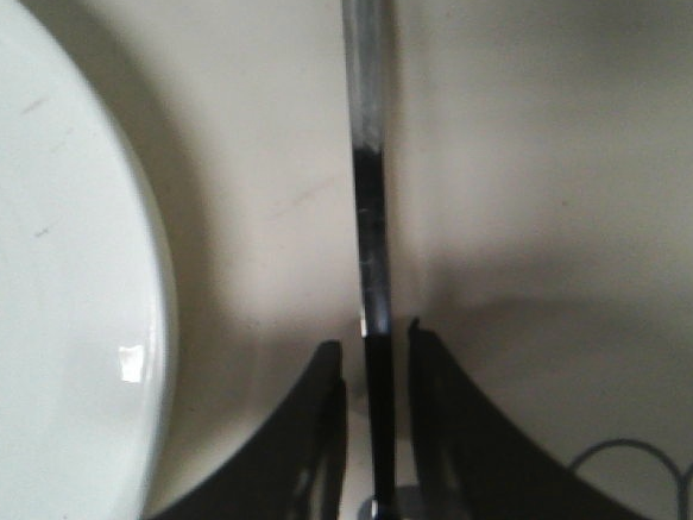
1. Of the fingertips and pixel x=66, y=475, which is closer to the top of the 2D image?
the fingertips
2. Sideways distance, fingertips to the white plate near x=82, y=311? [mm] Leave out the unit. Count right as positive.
-70
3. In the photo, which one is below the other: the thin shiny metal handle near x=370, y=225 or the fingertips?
the fingertips
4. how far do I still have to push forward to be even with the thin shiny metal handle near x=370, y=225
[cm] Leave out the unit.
1.9
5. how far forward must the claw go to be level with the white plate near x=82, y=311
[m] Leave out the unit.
0.023
